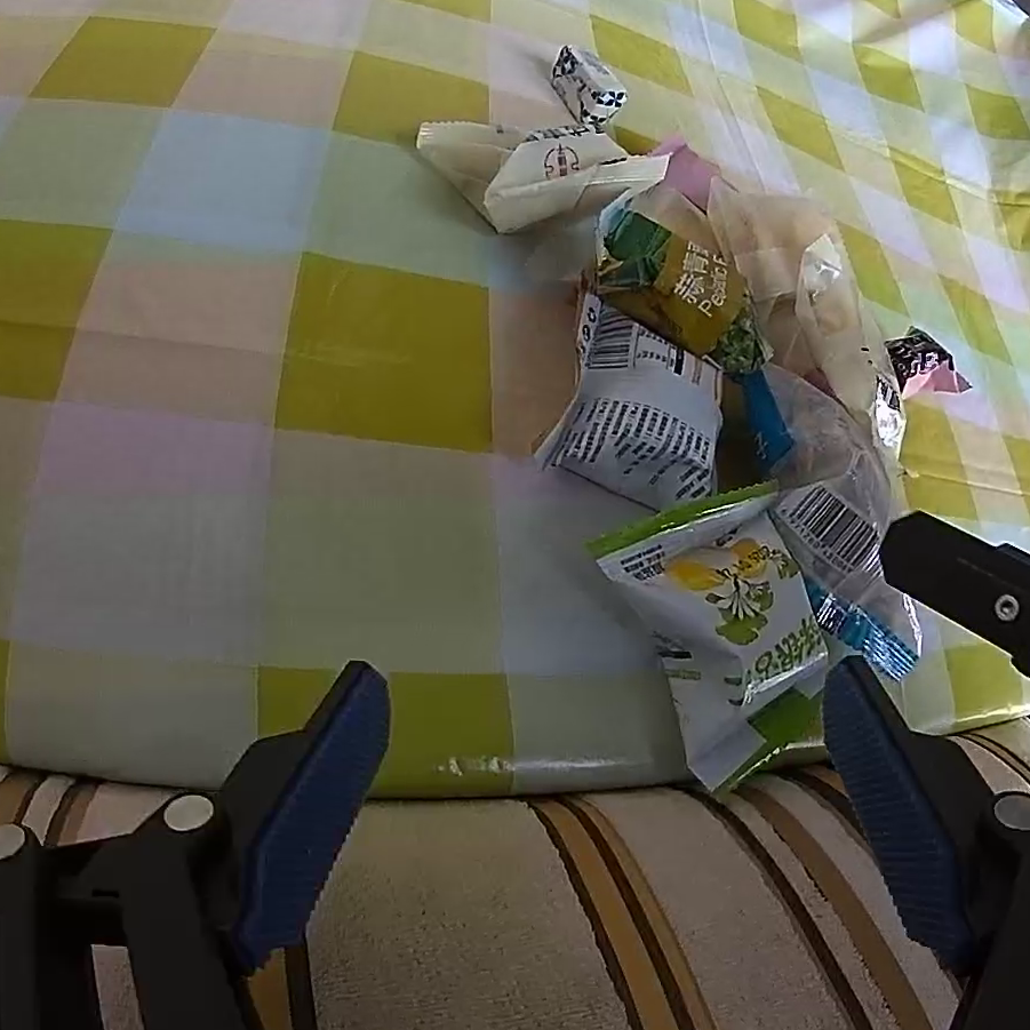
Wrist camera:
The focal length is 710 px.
Can you estimate how wide the green pea packet located at (711,574) actually is?
A. 0.041 metres B. 0.020 metres
Answer: A
Camera distance of the green pea packet located at (711,574)?
A. 0.110 metres B. 0.072 metres C. 0.169 metres
Answer: C
